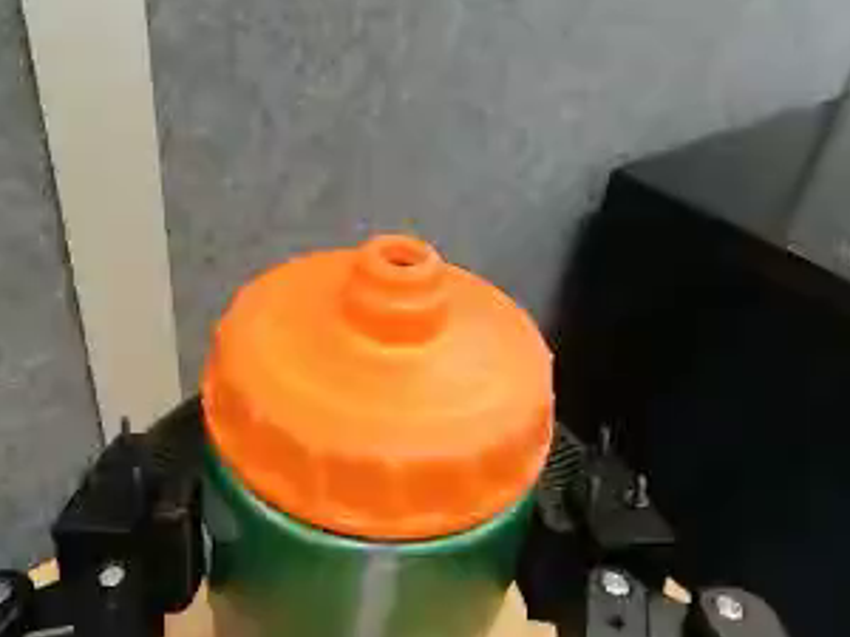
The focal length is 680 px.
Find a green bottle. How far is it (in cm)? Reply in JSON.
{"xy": [375, 377], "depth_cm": 10.8}
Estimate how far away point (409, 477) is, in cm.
10.5
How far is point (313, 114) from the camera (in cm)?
31.1
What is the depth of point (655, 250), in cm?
46.8
